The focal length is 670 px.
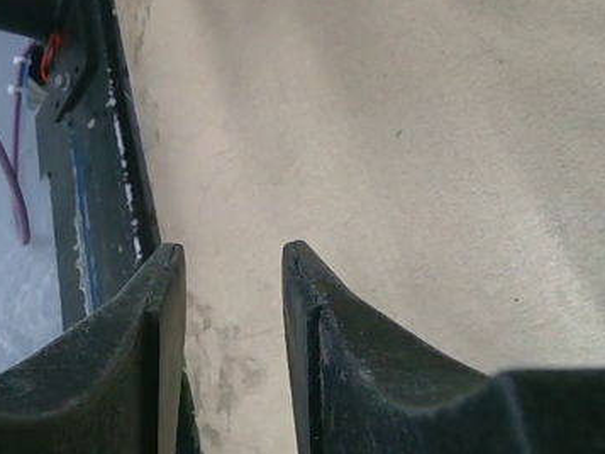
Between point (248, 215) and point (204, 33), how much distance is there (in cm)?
11.2

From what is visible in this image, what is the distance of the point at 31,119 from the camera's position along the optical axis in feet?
1.824

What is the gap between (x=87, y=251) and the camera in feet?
1.395

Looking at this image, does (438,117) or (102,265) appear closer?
(438,117)

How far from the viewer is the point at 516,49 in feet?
0.650

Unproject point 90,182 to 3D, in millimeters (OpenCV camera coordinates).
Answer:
(-143, -30, 436)

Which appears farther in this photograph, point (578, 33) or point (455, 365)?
point (578, 33)

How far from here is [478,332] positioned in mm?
201

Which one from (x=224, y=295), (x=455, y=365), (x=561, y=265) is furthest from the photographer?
(x=224, y=295)

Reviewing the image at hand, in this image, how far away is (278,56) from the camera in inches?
11.45

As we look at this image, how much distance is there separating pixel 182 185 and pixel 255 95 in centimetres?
7.4

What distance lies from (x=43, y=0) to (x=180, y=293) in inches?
17.43

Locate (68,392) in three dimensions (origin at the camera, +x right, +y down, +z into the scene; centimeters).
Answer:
(-2.5, 1.7, 7.0)

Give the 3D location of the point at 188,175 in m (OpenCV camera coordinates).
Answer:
(-0.059, -0.027, 0.343)

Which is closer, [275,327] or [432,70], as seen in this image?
[432,70]

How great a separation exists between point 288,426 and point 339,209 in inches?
3.40

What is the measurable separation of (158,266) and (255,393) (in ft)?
0.557

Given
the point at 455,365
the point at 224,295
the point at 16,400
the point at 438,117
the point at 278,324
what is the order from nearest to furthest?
the point at 16,400 < the point at 455,365 < the point at 438,117 < the point at 278,324 < the point at 224,295

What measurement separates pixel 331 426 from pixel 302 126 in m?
0.210

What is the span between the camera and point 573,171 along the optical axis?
0.598 feet

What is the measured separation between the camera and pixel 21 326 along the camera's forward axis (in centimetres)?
51.5

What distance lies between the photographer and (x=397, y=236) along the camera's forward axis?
0.749ft

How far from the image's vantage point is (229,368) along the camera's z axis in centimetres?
29.9
